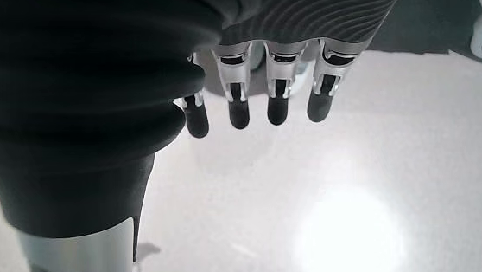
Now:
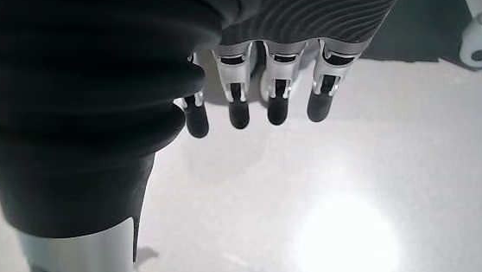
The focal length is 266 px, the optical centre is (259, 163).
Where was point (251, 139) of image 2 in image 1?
[258, 131]
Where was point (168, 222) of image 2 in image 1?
[176, 214]
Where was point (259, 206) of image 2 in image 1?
[267, 199]
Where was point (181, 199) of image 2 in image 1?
[189, 192]
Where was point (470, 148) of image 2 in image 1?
[480, 141]
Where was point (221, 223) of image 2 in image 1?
[229, 216]
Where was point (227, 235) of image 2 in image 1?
[235, 227]
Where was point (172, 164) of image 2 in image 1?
[179, 155]
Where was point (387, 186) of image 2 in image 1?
[396, 179]
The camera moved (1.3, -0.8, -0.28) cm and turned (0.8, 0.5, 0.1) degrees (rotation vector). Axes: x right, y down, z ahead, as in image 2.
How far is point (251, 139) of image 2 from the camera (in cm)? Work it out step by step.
In image 1: (258, 131)
Lens distortion: small
Without the rotation = (258, 131) rotated by (-0.8, -0.5, -0.1) degrees = (256, 135)
Disparity in x = 256 − 251 = 5 px, too small to triangulate
Depth ≈ 67.0 cm
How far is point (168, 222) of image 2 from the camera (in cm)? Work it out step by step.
In image 1: (176, 214)
Lens distortion: small
Without the rotation = (176, 214) rotated by (-0.8, -0.5, -0.1) degrees = (173, 218)
Disparity in x = 173 − 168 = 5 px, too small to triangulate
Depth ≈ 61.4 cm
